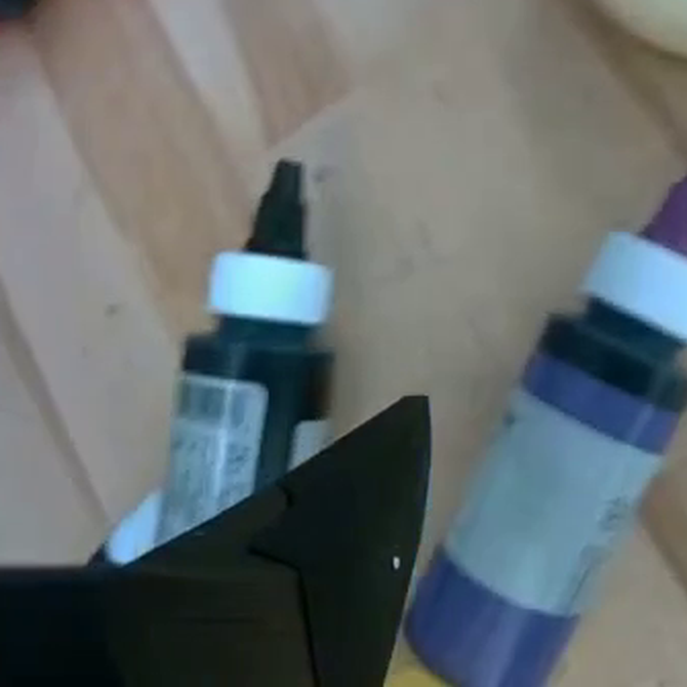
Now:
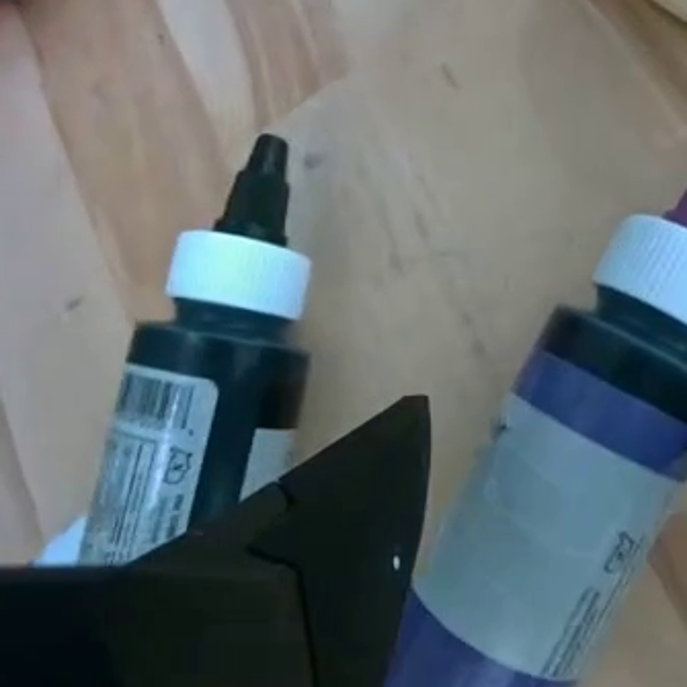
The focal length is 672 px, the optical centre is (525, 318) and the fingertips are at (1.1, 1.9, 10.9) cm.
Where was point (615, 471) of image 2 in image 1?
[608, 451]
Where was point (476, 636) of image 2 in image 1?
[500, 583]
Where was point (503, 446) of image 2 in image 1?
[514, 433]
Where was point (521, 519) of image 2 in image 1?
[531, 493]
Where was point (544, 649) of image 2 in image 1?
[555, 592]
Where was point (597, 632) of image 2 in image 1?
[598, 576]
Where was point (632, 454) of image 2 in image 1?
[622, 436]
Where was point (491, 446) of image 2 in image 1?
[504, 432]
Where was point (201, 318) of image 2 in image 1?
[242, 332]
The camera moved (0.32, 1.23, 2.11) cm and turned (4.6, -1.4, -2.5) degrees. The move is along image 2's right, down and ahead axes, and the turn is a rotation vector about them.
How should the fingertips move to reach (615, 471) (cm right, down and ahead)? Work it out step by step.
Match in image 1: (608, 451)
Lens distortion: small
Corrected for the turn = (608, 451) rotated by (-4.6, 1.4, 2.5) degrees = (619, 513)
Parallax in y = 513 − 471 = 42 px
Pixels from centre = 513 − 318 = 195 px
Depth = (focal length × move down − pixels from centre × move ahead) ÷ parallax = (672 × 1.23 − 195 × 2.11) ÷ 42 = (826.56 − 411.45) ÷ 42 = 415.11 ÷ 42 = 9.9 cm
Right of the camera = (x − centre x) × depth ÷ focal length = (615 − 525) × 9.9 ÷ 672 = 1.3 cm
Down from the camera = (y − centre y) × depth ÷ focal length = (471 − 318) × 9.9 ÷ 672 = 2.3 cm
Offset = (right, down, depth) − fingertips = (1.3, 2.3, 9.9) − (1.1, 1.9, 10.9) = (0.2, 0.4, -1.0) cm
If I closed now, would that point be between the fingertips? yes
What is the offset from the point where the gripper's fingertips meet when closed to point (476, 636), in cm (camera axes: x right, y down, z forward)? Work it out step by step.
Match in image 1: (500, 583)
Lens distortion: small
Corrected for the turn = (500, 583) rotated by (-4.6, 1.4, 2.5) degrees = (503, 646)
Parallax in x = 503 − 476 = 27 px
Pixels from centre = 503 − 525 = -22 px
Depth = (focal length × move right − pixels from centre × move ahead) ÷ parallax = (672 × 0.32 − (-22) × 2.11) ÷ 27 = (215.04 − (-46.42)) ÷ 27 = 261.46 ÷ 27 = 9.7 cm
Right of the camera = (x − centre x) × depth ÷ focal length = (476 − 525) × 9.7 ÷ 672 = -0.7 cm
Down from the camera = (y − centre y) × depth ÷ focal length = (636 − 318) × 9.7 ÷ 672 = 4.6 cm
Offset = (right, down, depth) − fingertips = (-0.7, 4.6, 9.7) − (1.1, 1.9, 10.9) = (-1.8, 2.7, -1.2) cm
If I closed now, would that point be between the fingertips? no
